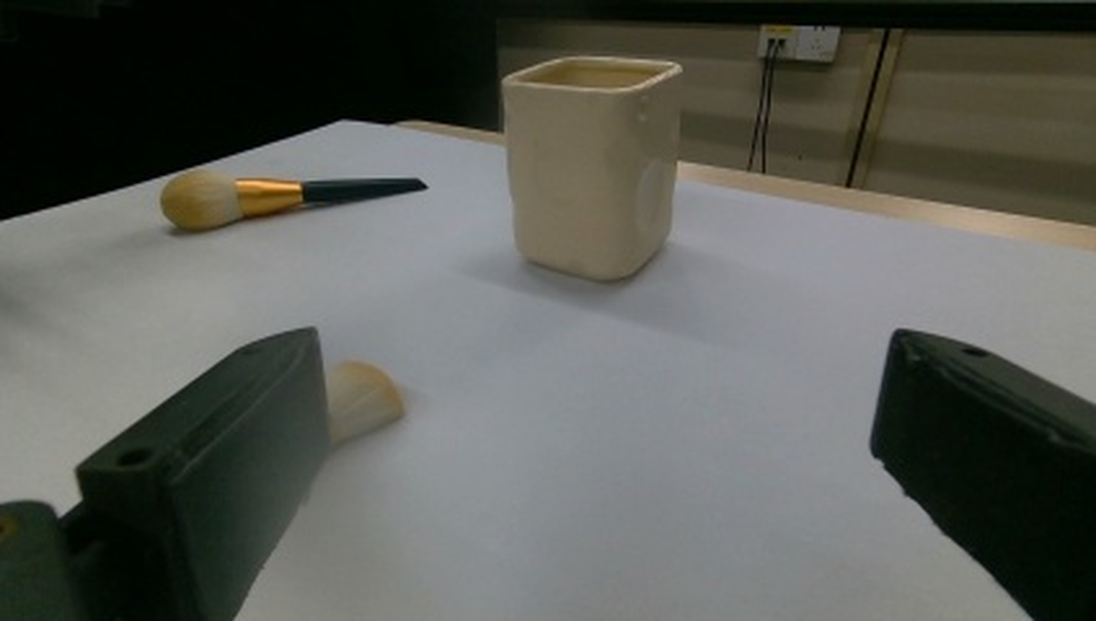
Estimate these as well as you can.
Length of the cream square cup?
About 13.5cm

Find the true width of the cream square cup.
About 9.6cm

Figure out whether the small brush @ (x=208, y=200) or the cream square cup is nearer the camera.
The cream square cup

Can you tell how far the gold ferrule is from the camera?
About 42.8cm

